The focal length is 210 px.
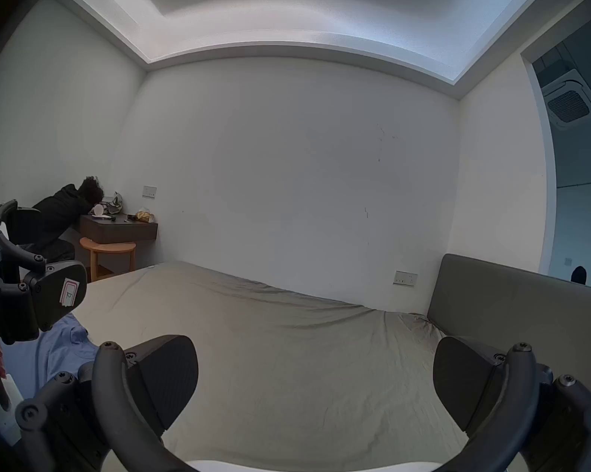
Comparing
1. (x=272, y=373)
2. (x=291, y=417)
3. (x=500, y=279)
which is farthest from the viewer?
(x=500, y=279)

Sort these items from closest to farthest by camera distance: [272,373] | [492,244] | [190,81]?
[272,373]
[492,244]
[190,81]

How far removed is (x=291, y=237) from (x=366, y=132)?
92.3cm

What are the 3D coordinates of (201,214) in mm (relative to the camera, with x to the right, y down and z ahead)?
(-721, -163, 1515)

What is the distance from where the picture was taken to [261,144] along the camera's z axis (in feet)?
4.718

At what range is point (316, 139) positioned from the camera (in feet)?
4.564

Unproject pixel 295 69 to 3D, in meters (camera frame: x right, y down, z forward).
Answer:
(-0.036, -1.356, 1.384)

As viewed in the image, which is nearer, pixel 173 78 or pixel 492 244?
pixel 492 244

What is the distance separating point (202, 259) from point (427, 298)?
172.9 cm

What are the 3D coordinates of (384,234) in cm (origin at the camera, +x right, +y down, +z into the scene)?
(60.8, -1.3, 135.9)

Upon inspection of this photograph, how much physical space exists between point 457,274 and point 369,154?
3.295ft

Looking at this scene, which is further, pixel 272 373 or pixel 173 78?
pixel 173 78

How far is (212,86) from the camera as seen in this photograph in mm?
1468

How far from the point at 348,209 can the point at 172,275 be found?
1.238 meters

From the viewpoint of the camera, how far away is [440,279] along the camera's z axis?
122.8 cm

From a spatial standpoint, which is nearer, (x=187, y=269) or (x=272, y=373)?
(x=272, y=373)

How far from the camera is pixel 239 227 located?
4.854ft

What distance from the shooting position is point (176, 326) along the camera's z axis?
71.4 cm

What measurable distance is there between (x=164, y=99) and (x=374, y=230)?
2258 mm

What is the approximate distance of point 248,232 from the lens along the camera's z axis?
4.832 ft

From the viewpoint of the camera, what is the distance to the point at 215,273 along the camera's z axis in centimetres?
144.4

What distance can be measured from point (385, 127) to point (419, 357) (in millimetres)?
1485

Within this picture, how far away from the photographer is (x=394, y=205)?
1.343m
